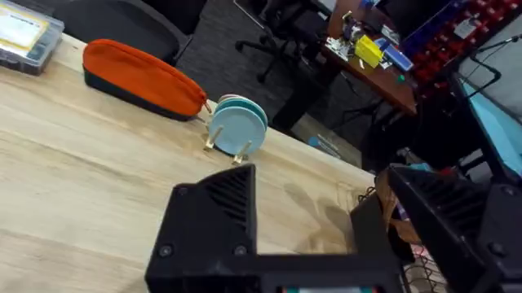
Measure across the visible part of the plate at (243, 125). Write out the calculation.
True span ≈ 11.2 cm
Edge pixels: (213, 119), (262, 143)
Apparent span = √((262 - 213)² + (143 - 119)²) = 55 px
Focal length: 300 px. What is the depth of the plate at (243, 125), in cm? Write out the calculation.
Distance = focal length × true span / apparent span = 300 × 11.2 / 55 = 61.1 cm
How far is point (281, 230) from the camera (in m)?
0.602
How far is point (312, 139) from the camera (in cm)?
216.0
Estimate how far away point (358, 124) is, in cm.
286.2
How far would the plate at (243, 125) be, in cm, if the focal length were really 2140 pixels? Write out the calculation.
Distance = focal length × true span / apparent span = 2140 × 11.2 / 55 = 435.8 cm
